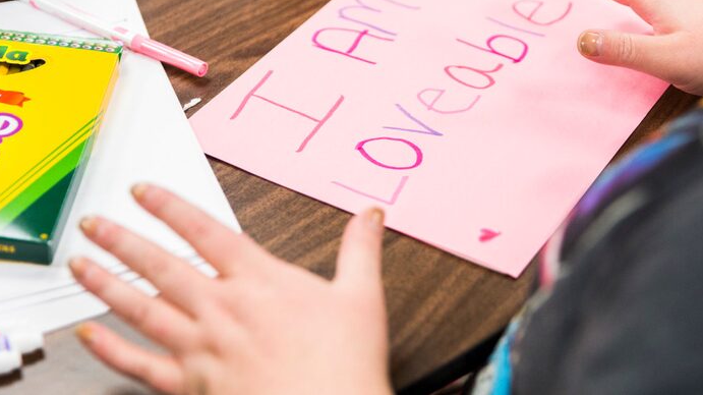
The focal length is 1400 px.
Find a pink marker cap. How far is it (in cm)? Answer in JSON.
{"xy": [169, 55], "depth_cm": 87.5}
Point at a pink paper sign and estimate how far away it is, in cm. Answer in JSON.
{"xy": [443, 101], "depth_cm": 85.4}
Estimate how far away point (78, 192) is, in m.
0.785
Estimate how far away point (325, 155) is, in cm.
81.6
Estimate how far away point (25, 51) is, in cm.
83.2
